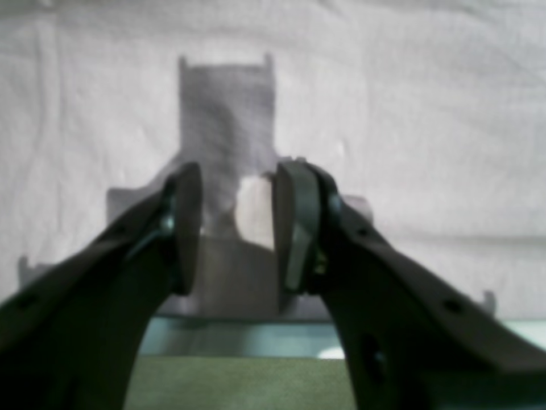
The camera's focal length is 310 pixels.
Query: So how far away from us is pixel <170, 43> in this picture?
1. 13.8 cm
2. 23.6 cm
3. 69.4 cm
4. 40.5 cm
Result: 1.
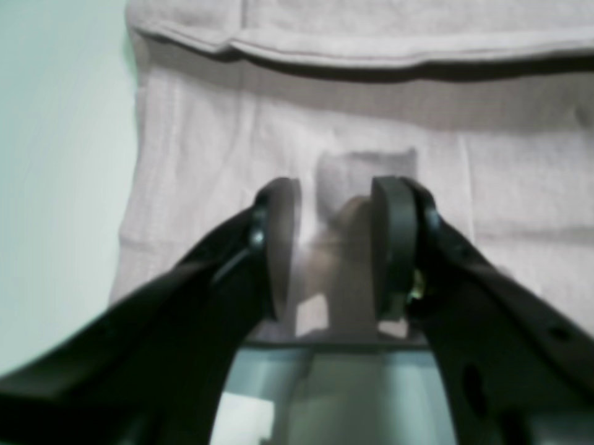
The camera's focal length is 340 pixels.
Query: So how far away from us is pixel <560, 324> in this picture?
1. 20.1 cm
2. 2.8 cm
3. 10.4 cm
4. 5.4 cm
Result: 4.
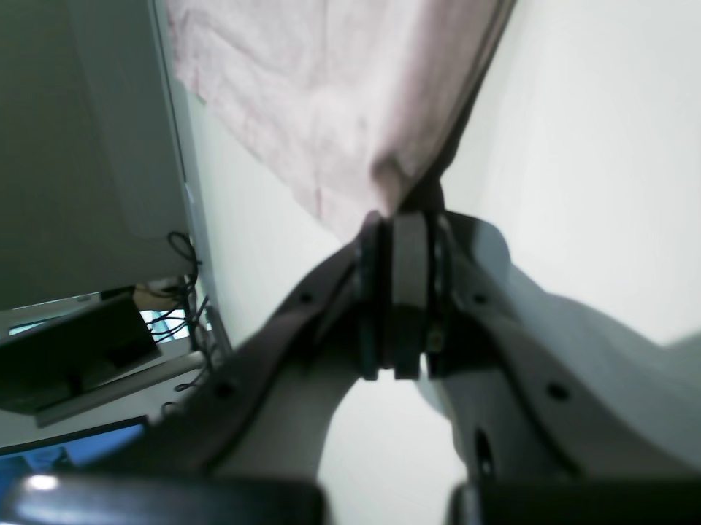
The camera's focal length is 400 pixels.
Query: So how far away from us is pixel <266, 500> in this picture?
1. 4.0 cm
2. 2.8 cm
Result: 1.
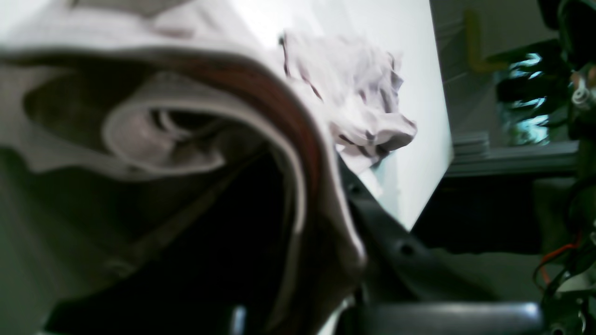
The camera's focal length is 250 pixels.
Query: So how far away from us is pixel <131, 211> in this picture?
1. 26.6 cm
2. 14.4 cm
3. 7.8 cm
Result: 2.
